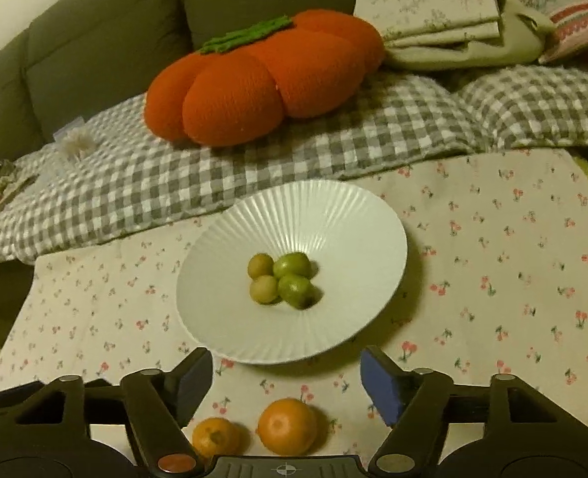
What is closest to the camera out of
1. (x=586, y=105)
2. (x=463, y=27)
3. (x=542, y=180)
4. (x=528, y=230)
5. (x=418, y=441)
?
(x=418, y=441)

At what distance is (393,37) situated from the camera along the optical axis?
1.798 feet

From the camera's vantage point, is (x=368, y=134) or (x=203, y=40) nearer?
(x=368, y=134)

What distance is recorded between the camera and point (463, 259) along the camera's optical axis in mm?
323

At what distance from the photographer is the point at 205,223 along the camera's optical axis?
0.47 meters

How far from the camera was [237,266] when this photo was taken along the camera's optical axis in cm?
37.6

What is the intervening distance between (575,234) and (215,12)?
2.987 ft

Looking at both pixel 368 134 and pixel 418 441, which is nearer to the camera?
pixel 418 441

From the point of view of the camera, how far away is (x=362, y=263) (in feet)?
1.09

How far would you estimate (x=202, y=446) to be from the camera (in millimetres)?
239

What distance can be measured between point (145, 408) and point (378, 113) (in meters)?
0.47

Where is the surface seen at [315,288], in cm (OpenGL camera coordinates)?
(2.0, -4.6, -34.5)

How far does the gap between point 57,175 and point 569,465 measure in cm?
82.3

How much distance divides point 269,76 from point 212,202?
175 mm

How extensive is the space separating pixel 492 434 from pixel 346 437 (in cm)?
20.8

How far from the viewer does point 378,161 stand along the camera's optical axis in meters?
0.43

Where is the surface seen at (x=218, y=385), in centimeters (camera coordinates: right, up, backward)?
(-6.5, -12.6, -30.0)

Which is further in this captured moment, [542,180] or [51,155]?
[51,155]

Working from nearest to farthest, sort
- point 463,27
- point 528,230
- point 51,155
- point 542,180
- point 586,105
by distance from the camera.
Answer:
point 528,230 < point 542,180 < point 586,105 < point 463,27 < point 51,155

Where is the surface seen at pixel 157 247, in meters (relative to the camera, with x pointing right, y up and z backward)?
(-0.183, -0.010, -0.475)

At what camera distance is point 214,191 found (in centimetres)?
47.3

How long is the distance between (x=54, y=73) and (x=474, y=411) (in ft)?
4.17

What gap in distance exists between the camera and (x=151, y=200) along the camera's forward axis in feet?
1.62
